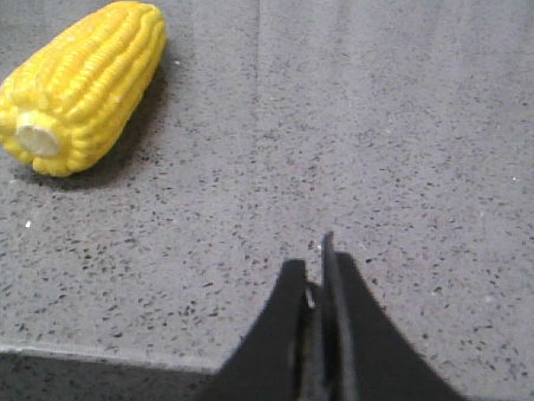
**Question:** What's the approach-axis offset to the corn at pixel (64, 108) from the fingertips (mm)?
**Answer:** Projected onto the approach axis, the distance from the fingertips to the corn at pixel (64, 108) comes to 126 millimetres.

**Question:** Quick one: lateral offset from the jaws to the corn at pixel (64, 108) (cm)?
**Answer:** Taken left-right from the claw, the corn at pixel (64, 108) is located 10.2 centimetres left.

